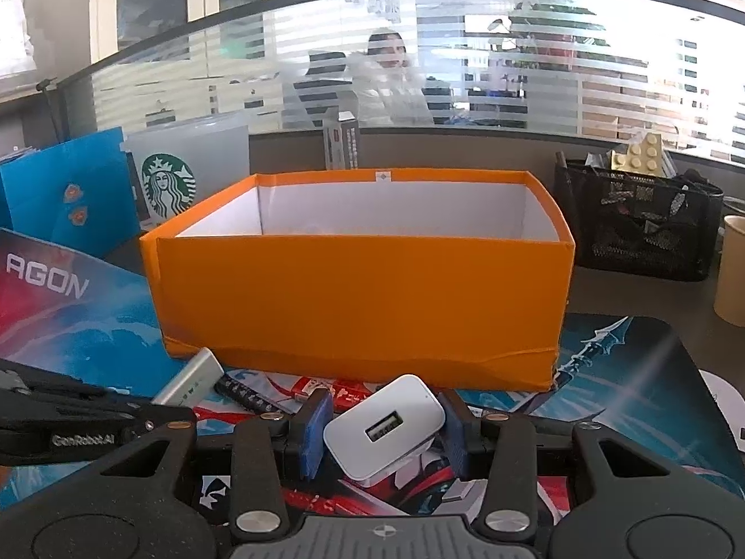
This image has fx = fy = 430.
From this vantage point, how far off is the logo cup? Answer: 15.2 in.
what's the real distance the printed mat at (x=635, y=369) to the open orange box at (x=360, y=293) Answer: About 8.2 in, straight-line.
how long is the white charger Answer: 1.5 in.
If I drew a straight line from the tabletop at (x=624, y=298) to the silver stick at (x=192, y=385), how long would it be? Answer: The distance is about 15.0 in.
